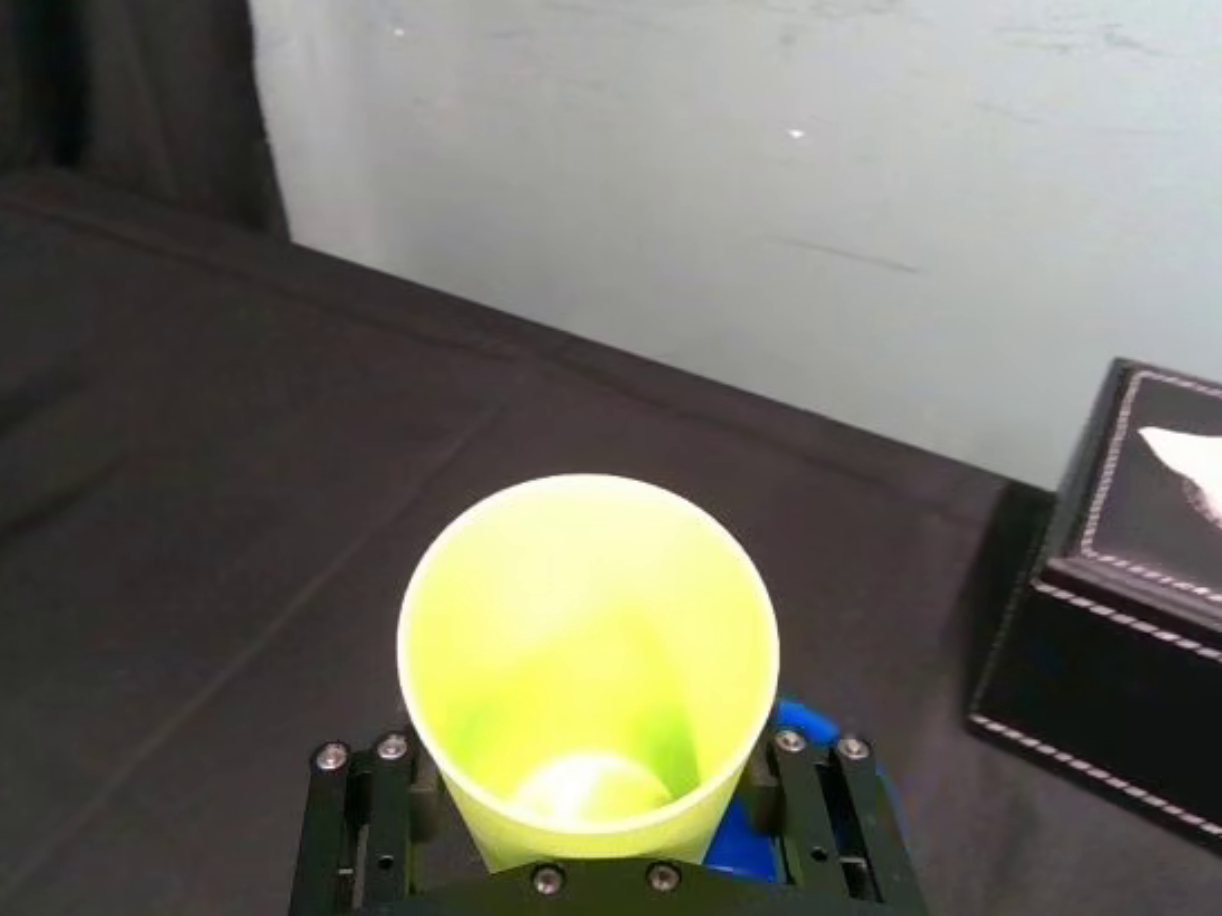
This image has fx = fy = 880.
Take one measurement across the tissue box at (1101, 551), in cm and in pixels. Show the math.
Real size ≈ 13.7 cm
Endpoints: (1101, 396), (1101, 789)
Size in pixels = 789 − 396 = 393 px
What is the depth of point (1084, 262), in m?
0.594
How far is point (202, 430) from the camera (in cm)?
48.9
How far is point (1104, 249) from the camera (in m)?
0.582
